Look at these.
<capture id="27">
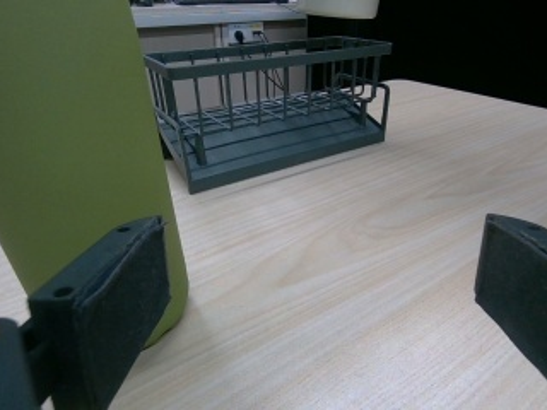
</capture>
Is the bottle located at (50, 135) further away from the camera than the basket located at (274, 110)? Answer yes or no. no
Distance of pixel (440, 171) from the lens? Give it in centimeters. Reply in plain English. The picture puts pixel (440, 171) at a depth of 34.3 cm.
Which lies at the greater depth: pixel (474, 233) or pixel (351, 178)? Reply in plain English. Measured from the camera, the farther of pixel (474, 233) and pixel (351, 178) is pixel (351, 178).
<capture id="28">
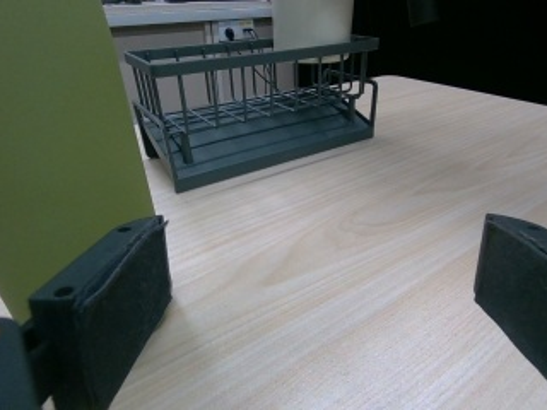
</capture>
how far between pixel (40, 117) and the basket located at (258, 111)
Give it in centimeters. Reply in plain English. The Euclidean distance from pixel (40, 117) to the basket located at (258, 111) measures 29.3 cm.
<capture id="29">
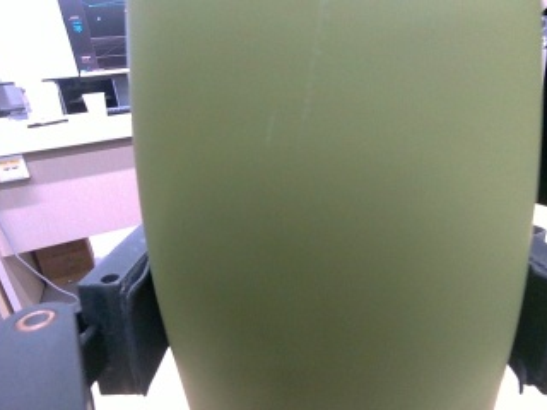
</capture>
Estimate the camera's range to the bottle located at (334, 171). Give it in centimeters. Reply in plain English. The distance from the camera to the bottle located at (334, 171) is 4.8 cm.
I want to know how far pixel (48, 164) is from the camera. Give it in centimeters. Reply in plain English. Pixel (48, 164) is at a depth of 132.4 cm.
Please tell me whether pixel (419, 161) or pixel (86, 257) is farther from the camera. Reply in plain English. Ranking pixel (419, 161) and pixel (86, 257) by depth, the farther comes out as pixel (86, 257).
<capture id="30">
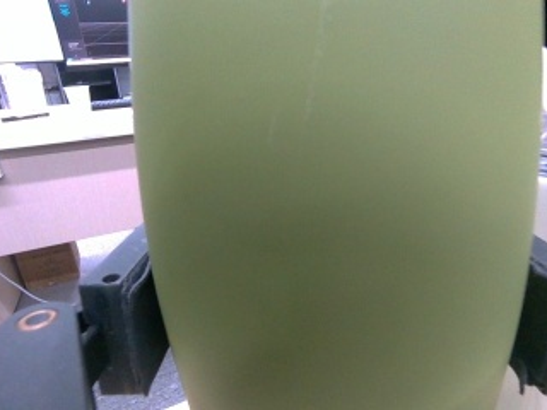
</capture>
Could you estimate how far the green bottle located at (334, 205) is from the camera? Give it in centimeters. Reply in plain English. The camera sees the green bottle located at (334, 205) at a depth of 5.2 cm.
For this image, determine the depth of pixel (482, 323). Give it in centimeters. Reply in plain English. From the viewpoint of this photo, pixel (482, 323) is 5.9 cm away.
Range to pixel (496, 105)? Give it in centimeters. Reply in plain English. The depth of pixel (496, 105) is 4.8 cm.
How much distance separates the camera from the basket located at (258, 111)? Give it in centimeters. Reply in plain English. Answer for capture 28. The distance between the lens and the basket located at (258, 111) is 40.1 cm.
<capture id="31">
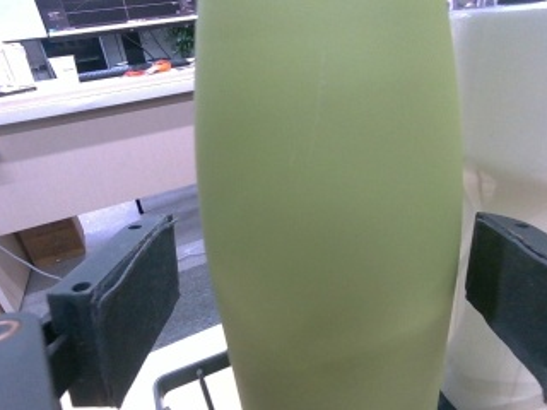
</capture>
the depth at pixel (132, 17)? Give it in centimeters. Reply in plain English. The z-distance from the camera to pixel (132, 17) is 152.6 cm.
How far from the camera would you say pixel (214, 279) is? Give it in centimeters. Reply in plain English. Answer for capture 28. The distance from the camera to pixel (214, 279) is 22.3 cm.
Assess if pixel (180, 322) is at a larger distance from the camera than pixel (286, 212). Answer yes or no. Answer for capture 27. no
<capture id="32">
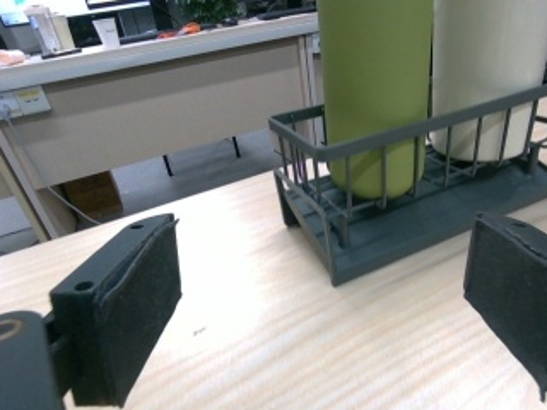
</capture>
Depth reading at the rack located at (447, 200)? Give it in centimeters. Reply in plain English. The picture puts the rack located at (447, 200) at a depth of 29.6 cm.
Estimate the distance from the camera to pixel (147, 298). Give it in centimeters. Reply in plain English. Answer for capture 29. The range from the camera to pixel (147, 298) is 7.5 cm.
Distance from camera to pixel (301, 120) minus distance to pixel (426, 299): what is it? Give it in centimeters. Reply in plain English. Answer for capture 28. How much farther pixel (301, 120) is than pixel (426, 299) from the camera: 20.0 cm.
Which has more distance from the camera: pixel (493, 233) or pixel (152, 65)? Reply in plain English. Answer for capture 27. Between pixel (493, 233) and pixel (152, 65), the one that lies farther from the camera is pixel (152, 65).
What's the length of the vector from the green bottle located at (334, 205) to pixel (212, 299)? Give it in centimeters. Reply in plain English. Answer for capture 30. The Euclidean distance from the green bottle located at (334, 205) to pixel (212, 299) measures 2.6 cm.
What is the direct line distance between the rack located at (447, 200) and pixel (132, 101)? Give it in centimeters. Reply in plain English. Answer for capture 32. The distance of the rack located at (447, 200) from pixel (132, 101) is about 135.7 cm.
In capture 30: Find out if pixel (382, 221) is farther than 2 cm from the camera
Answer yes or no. yes
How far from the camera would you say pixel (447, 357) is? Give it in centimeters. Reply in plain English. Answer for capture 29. Pixel (447, 357) has a depth from the camera of 5.8 cm.
